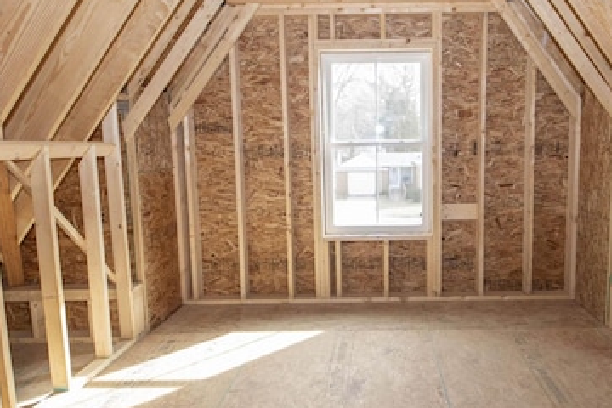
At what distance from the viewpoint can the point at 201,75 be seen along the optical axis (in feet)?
15.9

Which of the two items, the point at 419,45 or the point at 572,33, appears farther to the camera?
the point at 419,45

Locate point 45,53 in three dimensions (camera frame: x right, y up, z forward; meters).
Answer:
(-1.33, 0.79, 2.94)

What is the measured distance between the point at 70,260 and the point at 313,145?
2.21m

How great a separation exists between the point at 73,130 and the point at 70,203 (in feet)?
2.62

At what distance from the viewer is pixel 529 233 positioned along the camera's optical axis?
467 cm

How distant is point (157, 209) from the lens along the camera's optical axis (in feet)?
15.1

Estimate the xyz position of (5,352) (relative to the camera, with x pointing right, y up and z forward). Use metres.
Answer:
(-1.47, -0.75, 2.85)

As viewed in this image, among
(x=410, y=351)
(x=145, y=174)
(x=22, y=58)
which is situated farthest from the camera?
(x=145, y=174)

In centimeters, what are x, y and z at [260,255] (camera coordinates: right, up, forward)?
(-41, -51, 520)

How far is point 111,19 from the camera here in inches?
122

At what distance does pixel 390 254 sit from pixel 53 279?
2.86 metres

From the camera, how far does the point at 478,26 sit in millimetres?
4524

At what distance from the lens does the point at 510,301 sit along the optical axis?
181 inches

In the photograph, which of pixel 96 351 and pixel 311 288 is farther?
pixel 311 288

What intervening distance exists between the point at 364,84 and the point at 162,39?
1776 millimetres

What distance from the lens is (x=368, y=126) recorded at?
4.83 meters

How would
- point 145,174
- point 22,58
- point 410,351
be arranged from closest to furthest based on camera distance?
point 22,58 → point 410,351 → point 145,174

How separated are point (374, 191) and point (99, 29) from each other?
8.95 ft

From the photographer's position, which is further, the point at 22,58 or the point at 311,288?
the point at 311,288

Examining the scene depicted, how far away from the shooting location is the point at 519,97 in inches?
180

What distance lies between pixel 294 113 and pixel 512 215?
91.6 inches

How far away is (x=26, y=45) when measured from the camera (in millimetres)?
2800
